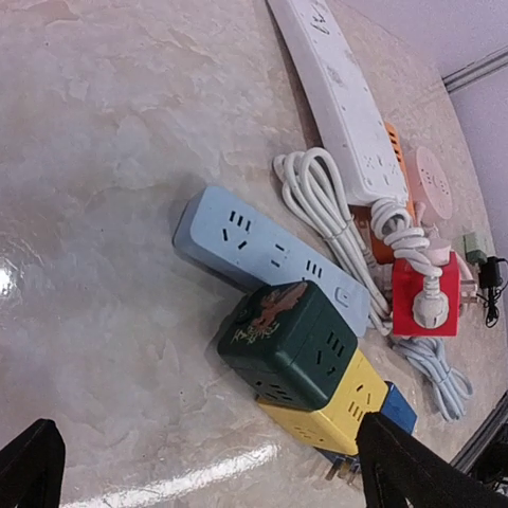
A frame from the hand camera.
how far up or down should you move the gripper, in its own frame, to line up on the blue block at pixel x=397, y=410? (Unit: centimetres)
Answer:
The TCP, moving up or down in the gripper frame to center on the blue block at pixel x=397, y=410, needs to go 12.4 cm down.
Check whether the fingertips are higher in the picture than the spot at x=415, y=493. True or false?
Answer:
True.
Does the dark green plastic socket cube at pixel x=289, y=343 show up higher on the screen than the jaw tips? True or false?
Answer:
True.
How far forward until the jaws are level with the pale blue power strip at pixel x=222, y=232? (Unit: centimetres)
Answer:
15.1 cm along the approach axis.
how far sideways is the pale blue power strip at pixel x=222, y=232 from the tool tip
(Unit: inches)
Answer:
Estimate: 0.4 in to the right.
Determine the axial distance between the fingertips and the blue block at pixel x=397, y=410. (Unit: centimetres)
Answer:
Around 10.1 cm forward.
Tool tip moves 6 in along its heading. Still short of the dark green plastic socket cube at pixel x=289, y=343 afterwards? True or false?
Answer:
False
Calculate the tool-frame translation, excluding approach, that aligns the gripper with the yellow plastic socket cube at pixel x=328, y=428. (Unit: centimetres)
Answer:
The alignment correction needed for the yellow plastic socket cube at pixel x=328, y=428 in the end effector's frame is 7.6 cm to the right and 10.0 cm down.
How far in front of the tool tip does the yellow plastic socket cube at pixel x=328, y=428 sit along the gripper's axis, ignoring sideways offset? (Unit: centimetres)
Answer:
About 7.6 cm, forward only.
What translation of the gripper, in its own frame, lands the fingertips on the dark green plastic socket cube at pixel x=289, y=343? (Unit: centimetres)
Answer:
Shift 4.3 cm to the right, 3.6 cm down and 8.4 cm forward.
